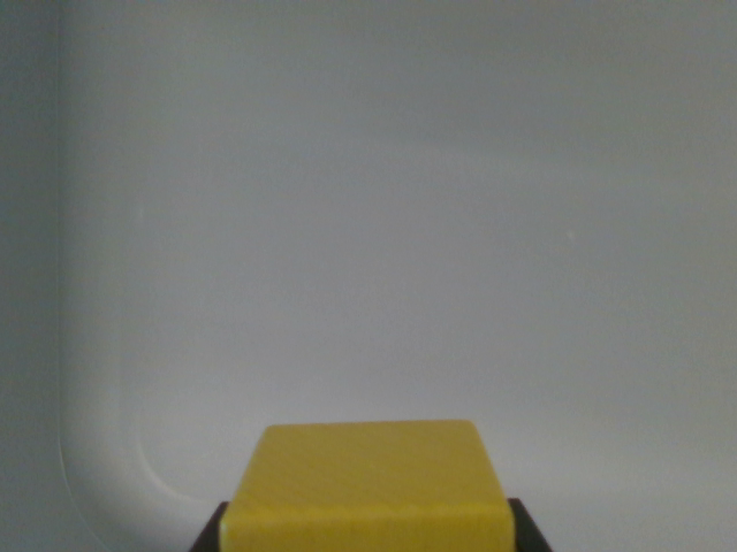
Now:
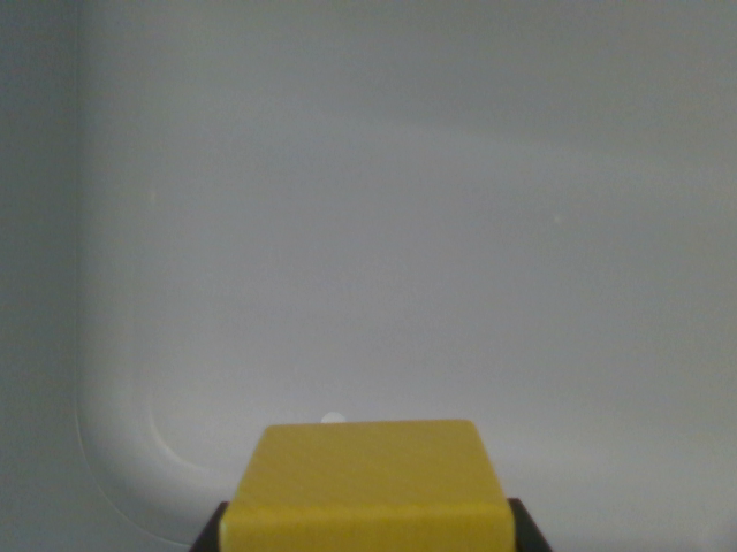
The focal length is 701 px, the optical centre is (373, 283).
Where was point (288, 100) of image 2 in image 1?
[283, 108]
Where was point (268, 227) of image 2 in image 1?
[263, 242]
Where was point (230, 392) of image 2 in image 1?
[223, 418]
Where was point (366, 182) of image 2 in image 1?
[367, 194]
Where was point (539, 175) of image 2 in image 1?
[550, 187]
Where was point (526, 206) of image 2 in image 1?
[537, 220]
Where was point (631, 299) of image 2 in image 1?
[648, 318]
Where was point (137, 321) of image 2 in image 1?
[123, 343]
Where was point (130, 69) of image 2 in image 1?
[115, 75]
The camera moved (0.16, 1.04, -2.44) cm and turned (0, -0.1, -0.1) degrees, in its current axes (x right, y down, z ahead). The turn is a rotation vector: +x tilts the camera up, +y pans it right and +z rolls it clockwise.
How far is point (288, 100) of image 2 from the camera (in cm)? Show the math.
Same point in image 1: (283, 108)
Lens distortion: small
With the camera's turn undone = (283, 108) rotated by (0, 0.1, 0.1) degrees = (285, 108)
Parallax in y = 108 - 100 = 8 px, too small to triangulate
Depth ≈ 40.9 cm
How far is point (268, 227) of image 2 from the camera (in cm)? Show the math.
Same point in image 1: (263, 242)
Lens distortion: small
With the camera's turn undone = (263, 242) rotated by (0, 0.1, 0.1) degrees = (264, 242)
Parallax in y = 242 - 227 = 15 px
Pixels from centre = 242 - 283 = -41 px
Depth = (focal length * move down - pixels from centre * move ahead) / parallax = (701 * 1.04 - (-41) * (-2.44)) / 15 = (729.04 - 100.04) / 15 = 629 / 15 = 41.9 cm
